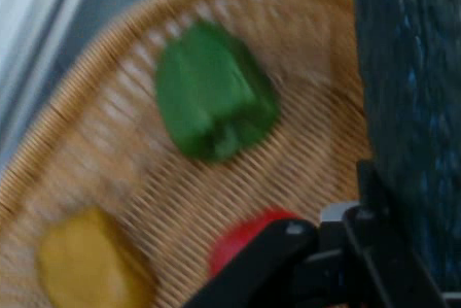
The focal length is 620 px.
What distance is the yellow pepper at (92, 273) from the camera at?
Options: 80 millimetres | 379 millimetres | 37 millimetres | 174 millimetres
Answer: 379 millimetres
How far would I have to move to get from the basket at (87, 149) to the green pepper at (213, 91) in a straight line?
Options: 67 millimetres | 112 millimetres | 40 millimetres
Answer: 112 millimetres
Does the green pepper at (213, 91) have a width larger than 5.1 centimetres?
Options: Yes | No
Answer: Yes
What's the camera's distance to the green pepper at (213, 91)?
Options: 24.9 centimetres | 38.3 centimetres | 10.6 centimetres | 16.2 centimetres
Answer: 38.3 centimetres
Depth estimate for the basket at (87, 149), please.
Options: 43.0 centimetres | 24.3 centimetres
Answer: 43.0 centimetres
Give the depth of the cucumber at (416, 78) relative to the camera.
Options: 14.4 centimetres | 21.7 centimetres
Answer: 14.4 centimetres
